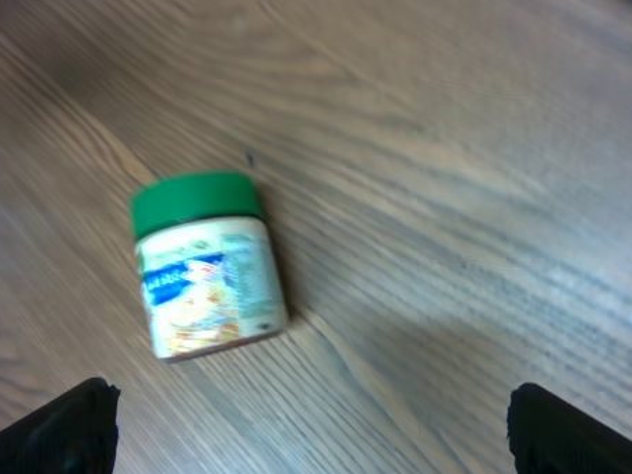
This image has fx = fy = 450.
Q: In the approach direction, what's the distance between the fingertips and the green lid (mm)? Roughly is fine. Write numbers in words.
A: one hundred thirty-six millimetres
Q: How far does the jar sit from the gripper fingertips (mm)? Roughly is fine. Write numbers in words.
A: one hundred twenty-four millimetres
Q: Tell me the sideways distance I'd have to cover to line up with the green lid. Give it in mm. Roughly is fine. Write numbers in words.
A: fifty-eight millimetres to the left
